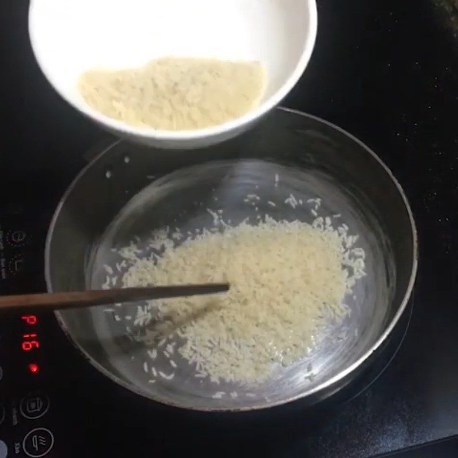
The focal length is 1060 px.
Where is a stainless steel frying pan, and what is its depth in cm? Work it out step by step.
Pixel: (183, 203)
Opposite edges: (46, 263), (415, 235)
Size in pixels = √((415 − 46)² + (263 − 235)²) = 370 px
Actual size ≈ 23.0 cm
Depth = focal length × actual size / size in pixels = 1060 × 23.0 / 370 = 65.9 cm
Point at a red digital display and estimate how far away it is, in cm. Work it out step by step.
Pixel: (30, 336)
Opposite edges: (30, 315), (31, 371)
Size in pixels = √((31 − 30)² + (371 − 315)²) = 56 px
Actual size ≈ 3.1 cm
Depth = focal length × actual size / size in pixels = 1060 × 3.1 / 56 = 58.7 cm
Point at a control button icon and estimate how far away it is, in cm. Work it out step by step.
Pixel: (34, 405)
Opposite edges: (20, 412), (48, 398)
Size in pixels = √((48 − 20)² + (412 − 398)²) = 31 px
Actual size ≈ 1.7 cm
Depth = focal length × actual size / size in pixels = 1060 × 1.7 / 31 = 58.1 cm
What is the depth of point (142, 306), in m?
0.645
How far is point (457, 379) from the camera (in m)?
0.581
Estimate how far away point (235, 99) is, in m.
0.556
